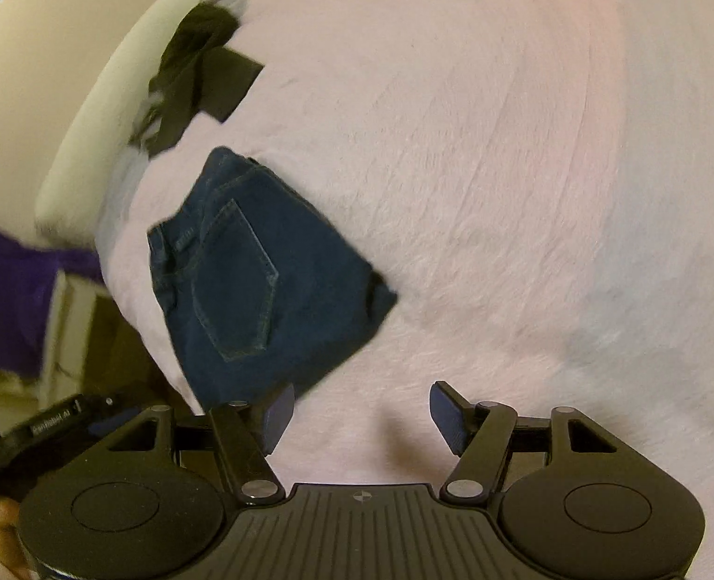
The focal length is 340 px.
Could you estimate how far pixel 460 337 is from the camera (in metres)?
0.214

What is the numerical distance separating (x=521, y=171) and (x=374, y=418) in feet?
0.676

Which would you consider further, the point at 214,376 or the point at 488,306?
the point at 214,376

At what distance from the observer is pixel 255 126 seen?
0.432m

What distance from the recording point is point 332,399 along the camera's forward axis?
26.1 cm

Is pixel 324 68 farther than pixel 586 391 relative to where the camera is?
Yes

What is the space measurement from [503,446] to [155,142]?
86.4 centimetres

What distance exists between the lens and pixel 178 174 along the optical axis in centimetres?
54.9

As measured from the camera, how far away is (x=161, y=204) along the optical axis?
56.1 cm

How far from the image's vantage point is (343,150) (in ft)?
1.039

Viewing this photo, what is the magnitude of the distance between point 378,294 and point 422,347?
0.048 m

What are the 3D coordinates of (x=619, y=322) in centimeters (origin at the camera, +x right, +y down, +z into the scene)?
(14.8, 1.7, 15.4)

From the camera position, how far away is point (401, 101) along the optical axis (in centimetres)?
29.2

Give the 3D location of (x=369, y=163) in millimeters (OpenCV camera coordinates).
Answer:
(11, -112, 294)

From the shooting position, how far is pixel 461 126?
0.249m

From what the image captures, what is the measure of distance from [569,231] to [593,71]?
0.151m

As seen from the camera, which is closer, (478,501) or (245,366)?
(478,501)

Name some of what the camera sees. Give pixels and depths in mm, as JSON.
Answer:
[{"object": "jeans", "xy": [250, 280], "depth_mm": 287}, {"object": "black garment", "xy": [199, 74], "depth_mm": 580}]
